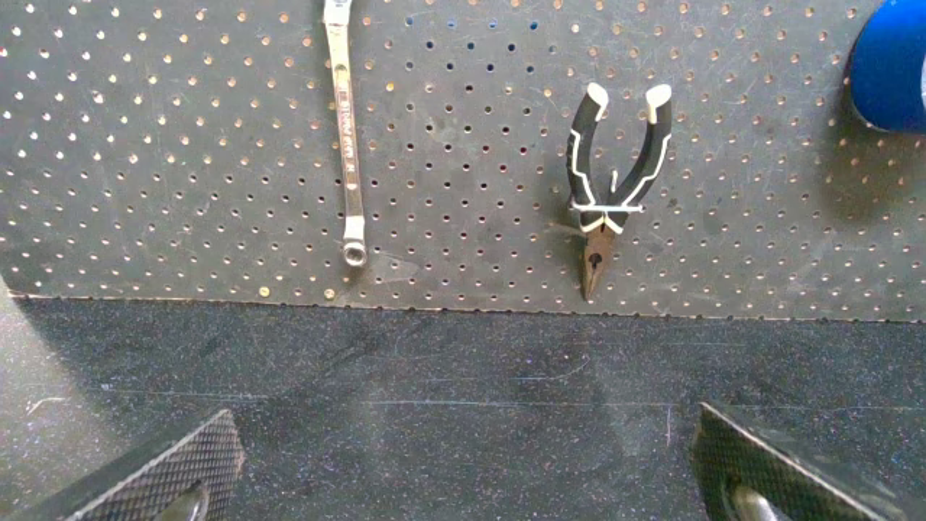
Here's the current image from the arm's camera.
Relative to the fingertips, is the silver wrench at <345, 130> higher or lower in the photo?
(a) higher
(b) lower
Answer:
a
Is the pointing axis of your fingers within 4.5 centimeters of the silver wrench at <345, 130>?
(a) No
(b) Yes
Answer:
a
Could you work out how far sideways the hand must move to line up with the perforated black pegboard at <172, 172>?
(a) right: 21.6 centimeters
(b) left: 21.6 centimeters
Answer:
b
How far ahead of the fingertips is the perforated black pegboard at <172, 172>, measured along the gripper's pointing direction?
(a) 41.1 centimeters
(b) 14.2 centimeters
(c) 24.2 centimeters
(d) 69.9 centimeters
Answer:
c
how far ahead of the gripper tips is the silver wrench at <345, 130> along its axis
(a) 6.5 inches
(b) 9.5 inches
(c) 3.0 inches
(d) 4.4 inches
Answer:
b
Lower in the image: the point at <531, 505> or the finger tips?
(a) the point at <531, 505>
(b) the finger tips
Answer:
a
